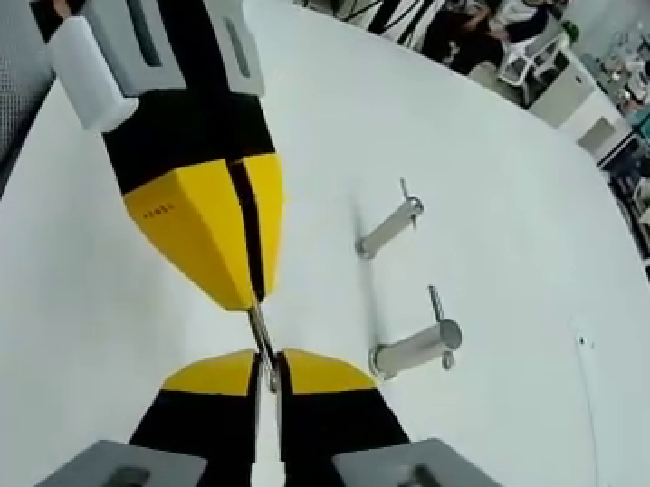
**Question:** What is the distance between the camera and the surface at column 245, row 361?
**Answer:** Around 10.7 cm

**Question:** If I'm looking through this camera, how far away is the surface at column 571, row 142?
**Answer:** Around 82.4 cm

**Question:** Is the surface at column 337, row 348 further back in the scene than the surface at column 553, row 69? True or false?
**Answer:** False

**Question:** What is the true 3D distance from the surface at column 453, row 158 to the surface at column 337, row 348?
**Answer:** Around 29.0 cm

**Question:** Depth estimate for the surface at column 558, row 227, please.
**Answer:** Around 50.7 cm

